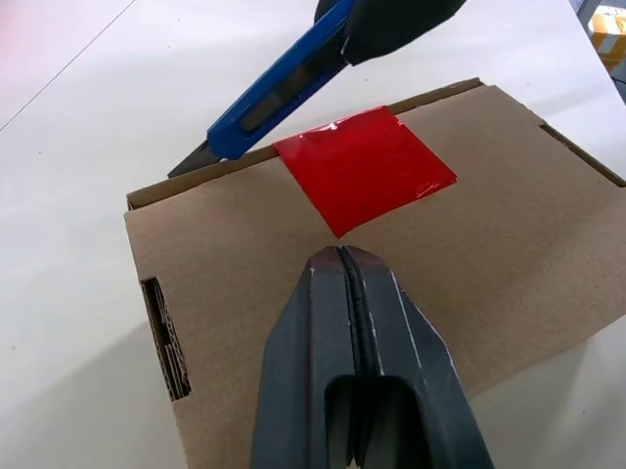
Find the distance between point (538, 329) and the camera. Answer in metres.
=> 0.094 metres
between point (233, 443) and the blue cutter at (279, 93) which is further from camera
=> the blue cutter at (279, 93)
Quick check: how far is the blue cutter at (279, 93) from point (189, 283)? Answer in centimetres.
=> 6.4 centimetres
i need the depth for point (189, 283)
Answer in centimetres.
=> 10.4 centimetres
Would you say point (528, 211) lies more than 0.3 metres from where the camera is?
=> no
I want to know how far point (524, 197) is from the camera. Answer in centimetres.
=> 12.3 centimetres
